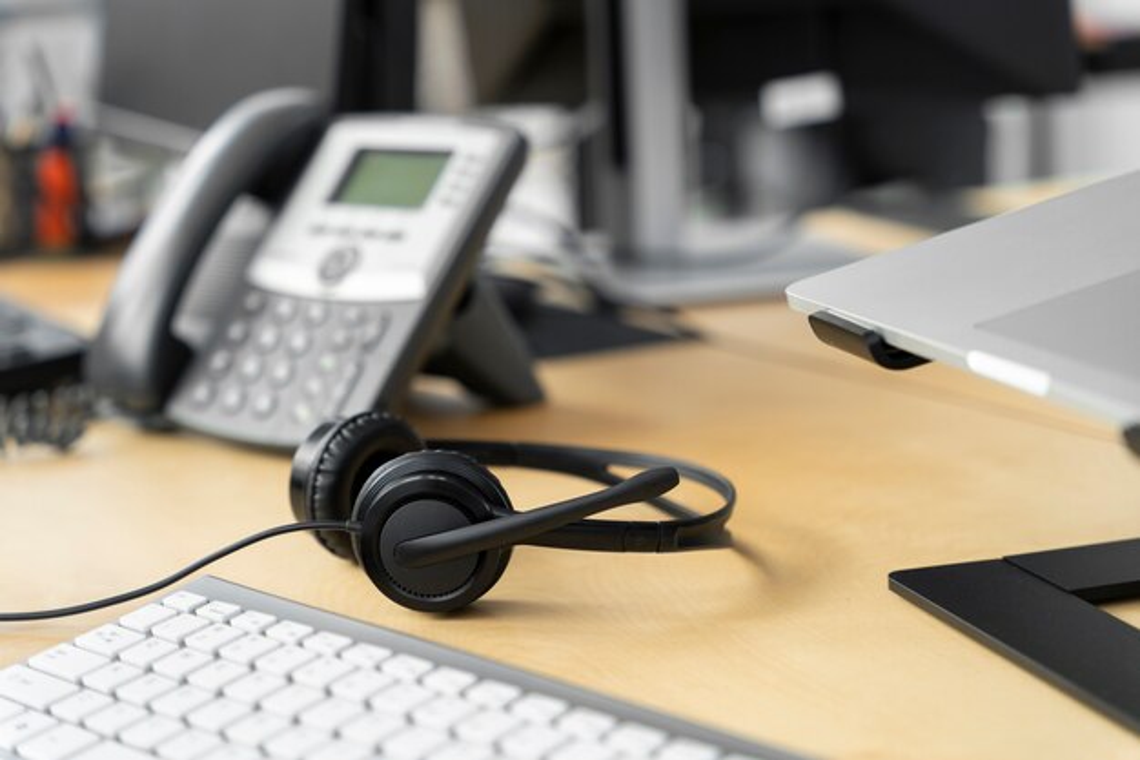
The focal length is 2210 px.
Are the camera and the telephone keypad less than 200 cm apart?
=> yep
So how far is the black headset seen at (472, 511) from the keyboard key seen at (68, 662), in cm?
=> 15.0 cm
Measure the straight-line distance from the spot at (1086, 485) to the spot at (443, 500). Use cm.
=> 28.7 cm
How do the spot at (1086, 485) and the keyboard key seen at (68, 662) compare, which is closer to the camera?
=> the keyboard key seen at (68, 662)
Estimate the distance from the camera to the black headset seen at (472, 511). Use cm.
=> 78.5 cm
The spot at (753, 589): more than 190 cm from the lens or not?
=> nope
